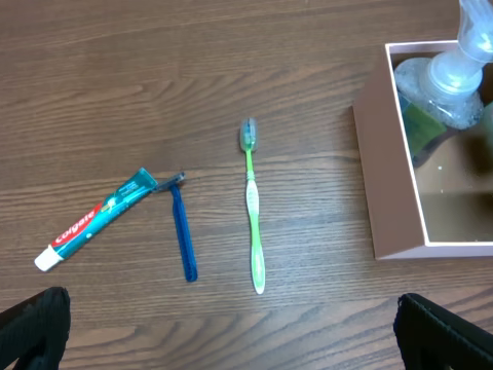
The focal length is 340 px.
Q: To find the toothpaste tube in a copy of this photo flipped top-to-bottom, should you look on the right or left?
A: left
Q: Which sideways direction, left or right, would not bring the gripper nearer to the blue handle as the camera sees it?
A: right
